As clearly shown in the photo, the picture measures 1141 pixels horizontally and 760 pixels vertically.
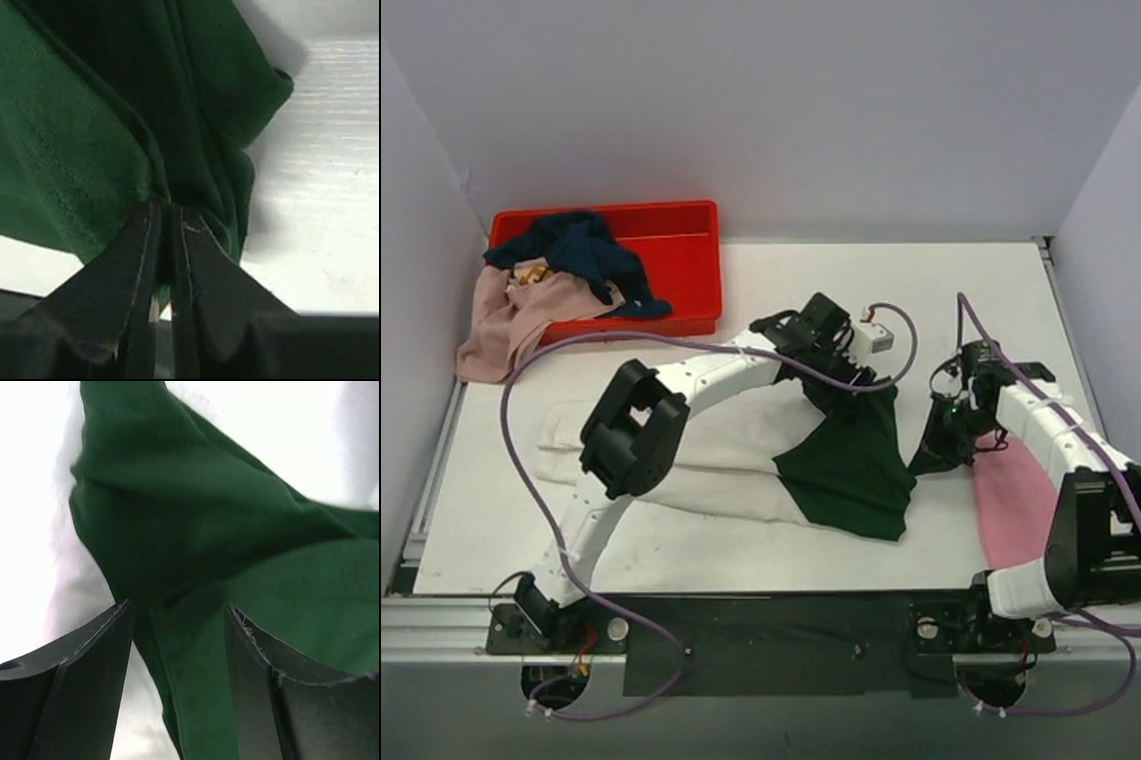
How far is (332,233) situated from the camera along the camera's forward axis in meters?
0.226

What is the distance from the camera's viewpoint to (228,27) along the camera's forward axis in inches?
6.28

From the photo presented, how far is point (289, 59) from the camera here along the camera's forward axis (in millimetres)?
171

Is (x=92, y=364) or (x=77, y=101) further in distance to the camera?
(x=77, y=101)

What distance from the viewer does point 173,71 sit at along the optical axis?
16.4 centimetres

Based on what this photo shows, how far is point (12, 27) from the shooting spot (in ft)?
0.497

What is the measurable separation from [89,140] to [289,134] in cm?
7.0

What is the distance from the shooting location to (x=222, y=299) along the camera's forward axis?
8.8 centimetres

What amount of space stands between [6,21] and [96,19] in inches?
0.92

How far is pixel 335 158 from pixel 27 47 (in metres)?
0.100

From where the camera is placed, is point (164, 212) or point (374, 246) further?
point (374, 246)

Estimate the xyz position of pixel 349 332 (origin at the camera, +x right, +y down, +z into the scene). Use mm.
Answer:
(9, 8, 34)

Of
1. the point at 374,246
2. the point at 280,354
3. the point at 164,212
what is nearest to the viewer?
the point at 280,354

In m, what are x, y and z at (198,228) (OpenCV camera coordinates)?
(0.002, 0.008, 0.125)

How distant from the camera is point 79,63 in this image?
15.3cm

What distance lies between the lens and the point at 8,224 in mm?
253

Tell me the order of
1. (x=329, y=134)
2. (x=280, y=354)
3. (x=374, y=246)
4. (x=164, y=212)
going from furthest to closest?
1. (x=374, y=246)
2. (x=329, y=134)
3. (x=164, y=212)
4. (x=280, y=354)

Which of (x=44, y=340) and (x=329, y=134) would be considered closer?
(x=44, y=340)

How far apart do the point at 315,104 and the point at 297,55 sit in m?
0.018

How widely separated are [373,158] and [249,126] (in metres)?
0.042

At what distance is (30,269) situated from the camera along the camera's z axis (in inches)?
13.65

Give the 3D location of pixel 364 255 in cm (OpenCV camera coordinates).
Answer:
(6.3, 2.4, 22.9)

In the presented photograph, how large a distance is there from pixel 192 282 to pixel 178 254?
0.070ft
